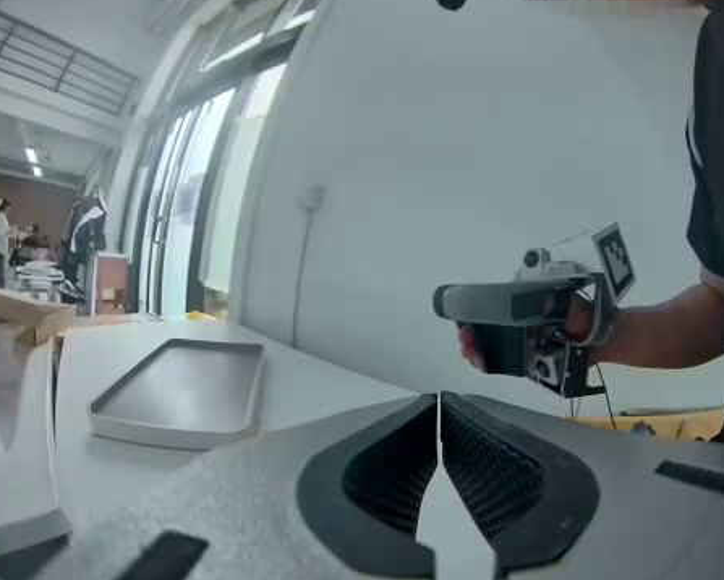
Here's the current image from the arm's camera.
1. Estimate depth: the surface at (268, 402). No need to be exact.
about 48 cm
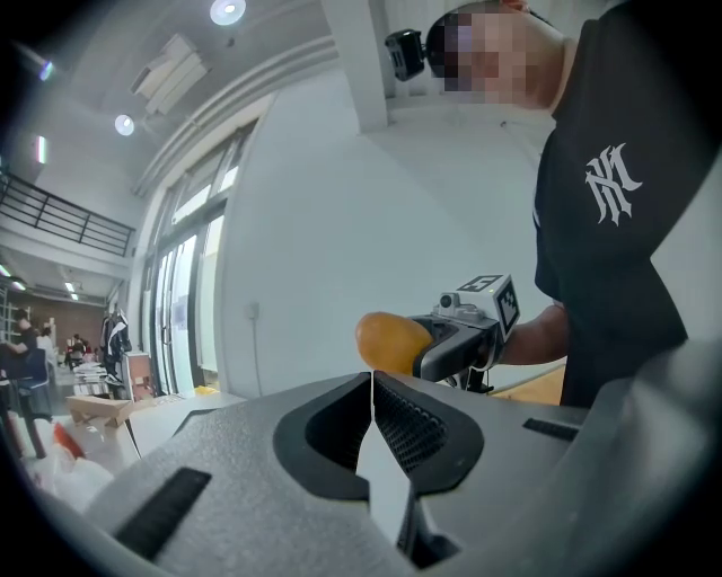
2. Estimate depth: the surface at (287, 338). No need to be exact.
about 71 cm
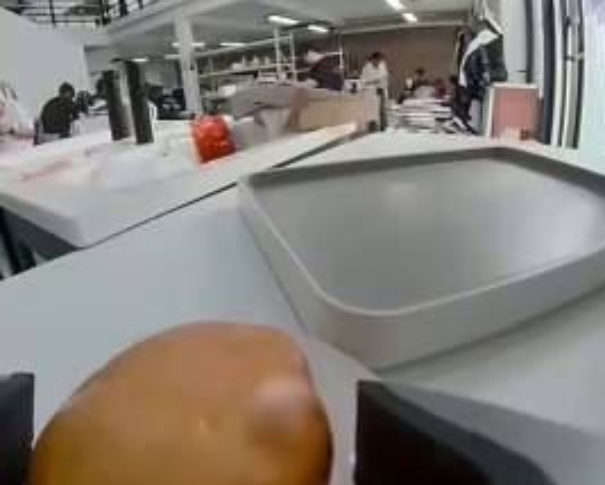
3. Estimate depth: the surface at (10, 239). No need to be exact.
about 50 cm
